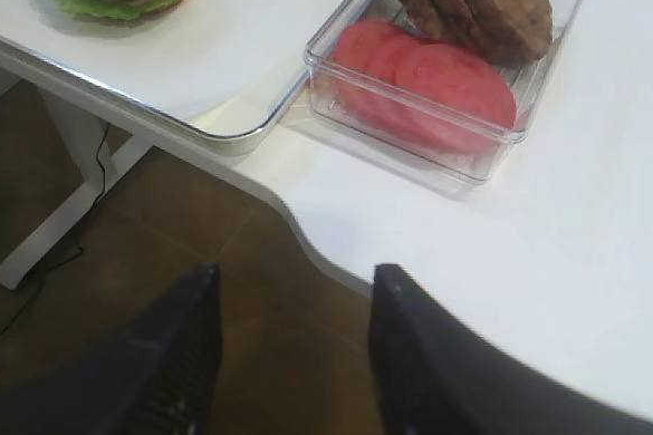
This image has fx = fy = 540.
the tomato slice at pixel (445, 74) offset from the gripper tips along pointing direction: 23.5 centimetres
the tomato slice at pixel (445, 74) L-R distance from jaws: right: 9.3 centimetres
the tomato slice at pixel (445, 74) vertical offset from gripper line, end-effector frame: up: 1.1 centimetres
